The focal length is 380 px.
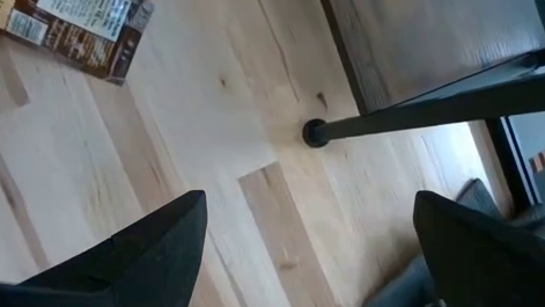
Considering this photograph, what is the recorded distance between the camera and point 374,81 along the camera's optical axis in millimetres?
277

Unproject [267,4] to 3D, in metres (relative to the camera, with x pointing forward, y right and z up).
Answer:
(0.370, -0.005, 0.151)

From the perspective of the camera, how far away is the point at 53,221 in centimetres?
30.3

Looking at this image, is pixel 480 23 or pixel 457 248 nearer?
pixel 457 248

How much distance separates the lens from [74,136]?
31.0 cm

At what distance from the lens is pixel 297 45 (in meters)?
0.379

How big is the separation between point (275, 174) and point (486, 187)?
0.898ft

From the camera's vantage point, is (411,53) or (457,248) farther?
(411,53)

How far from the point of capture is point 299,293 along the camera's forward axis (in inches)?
14.63

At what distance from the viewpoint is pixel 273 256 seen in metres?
0.364

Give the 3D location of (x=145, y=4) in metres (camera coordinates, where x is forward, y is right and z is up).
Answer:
(0.330, -0.115, 0.134)

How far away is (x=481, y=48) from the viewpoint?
31.3 centimetres

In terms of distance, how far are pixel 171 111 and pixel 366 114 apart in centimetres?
17.2

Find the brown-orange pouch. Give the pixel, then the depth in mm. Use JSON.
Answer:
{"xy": [57, 7], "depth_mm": 297}

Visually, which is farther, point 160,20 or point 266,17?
point 266,17

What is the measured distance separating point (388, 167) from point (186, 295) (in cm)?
35.2

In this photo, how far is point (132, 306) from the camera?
0.065 metres

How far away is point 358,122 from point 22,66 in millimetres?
274
